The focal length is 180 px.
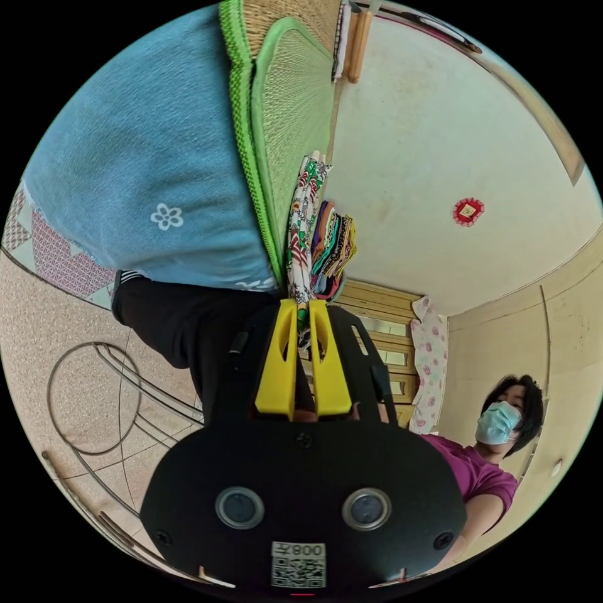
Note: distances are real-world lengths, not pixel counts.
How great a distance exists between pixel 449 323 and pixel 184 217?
488.5 centimetres

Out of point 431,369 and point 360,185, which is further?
point 431,369

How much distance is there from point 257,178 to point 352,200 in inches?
72.26

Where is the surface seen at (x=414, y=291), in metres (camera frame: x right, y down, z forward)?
(2.036, -0.286, 2.896)

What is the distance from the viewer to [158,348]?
0.313 meters

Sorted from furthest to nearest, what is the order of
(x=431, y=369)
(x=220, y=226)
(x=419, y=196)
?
(x=431, y=369)
(x=419, y=196)
(x=220, y=226)

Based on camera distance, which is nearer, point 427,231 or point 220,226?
point 220,226

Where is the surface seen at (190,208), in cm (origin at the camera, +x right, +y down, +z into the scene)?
(-10.2, -8.7, 12.2)

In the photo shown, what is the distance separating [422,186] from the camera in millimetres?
1177

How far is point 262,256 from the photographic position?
229mm

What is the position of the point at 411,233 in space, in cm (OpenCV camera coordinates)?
(125.1, -86.2, 175.8)

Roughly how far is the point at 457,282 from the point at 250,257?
3367 millimetres

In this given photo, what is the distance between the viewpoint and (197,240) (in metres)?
0.161

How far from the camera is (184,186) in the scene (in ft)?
0.326

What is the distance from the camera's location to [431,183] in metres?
1.105

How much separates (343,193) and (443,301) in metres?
3.027

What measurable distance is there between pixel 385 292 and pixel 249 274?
3.108 metres

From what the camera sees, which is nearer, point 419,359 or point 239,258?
point 239,258

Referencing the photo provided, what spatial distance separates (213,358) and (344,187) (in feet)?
5.925

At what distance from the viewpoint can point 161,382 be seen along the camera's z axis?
0.871 m

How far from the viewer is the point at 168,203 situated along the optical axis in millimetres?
107

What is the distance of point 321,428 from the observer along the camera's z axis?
51 mm

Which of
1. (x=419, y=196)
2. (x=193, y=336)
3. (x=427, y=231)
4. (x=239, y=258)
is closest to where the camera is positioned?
(x=239, y=258)
